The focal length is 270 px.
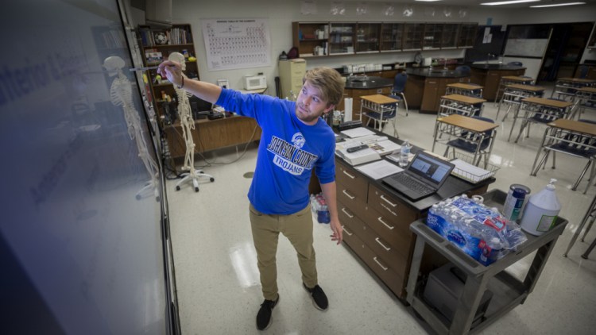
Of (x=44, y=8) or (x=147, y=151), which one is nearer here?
(x=44, y=8)

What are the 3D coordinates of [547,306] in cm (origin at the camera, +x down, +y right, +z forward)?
(101, 181, 198)

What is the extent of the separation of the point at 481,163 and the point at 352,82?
290 centimetres

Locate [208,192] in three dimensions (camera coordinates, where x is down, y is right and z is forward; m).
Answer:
(0.33, -1.17, 3.57)

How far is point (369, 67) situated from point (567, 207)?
5189 millimetres

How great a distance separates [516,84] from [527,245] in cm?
622

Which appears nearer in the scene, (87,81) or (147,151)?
(87,81)

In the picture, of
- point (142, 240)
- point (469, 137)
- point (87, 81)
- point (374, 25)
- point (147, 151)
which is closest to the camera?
point (87, 81)

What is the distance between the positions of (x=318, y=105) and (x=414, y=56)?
26.3 feet

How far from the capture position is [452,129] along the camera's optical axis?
4.42 metres

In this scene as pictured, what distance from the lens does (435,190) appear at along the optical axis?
1729 mm

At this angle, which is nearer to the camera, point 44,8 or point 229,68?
point 44,8

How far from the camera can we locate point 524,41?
9.27 metres

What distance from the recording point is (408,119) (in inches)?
248

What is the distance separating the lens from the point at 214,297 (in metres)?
2.10

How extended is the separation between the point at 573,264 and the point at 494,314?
49.0 inches

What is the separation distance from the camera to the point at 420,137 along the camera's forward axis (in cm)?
520

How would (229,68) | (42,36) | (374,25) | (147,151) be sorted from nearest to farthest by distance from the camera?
(42,36)
(147,151)
(229,68)
(374,25)

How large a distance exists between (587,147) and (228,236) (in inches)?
177

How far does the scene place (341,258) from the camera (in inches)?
96.6

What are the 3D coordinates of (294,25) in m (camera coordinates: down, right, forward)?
(-2.99, -0.08, 5.75)

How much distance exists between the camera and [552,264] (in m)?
2.32

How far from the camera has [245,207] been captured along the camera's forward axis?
127 inches
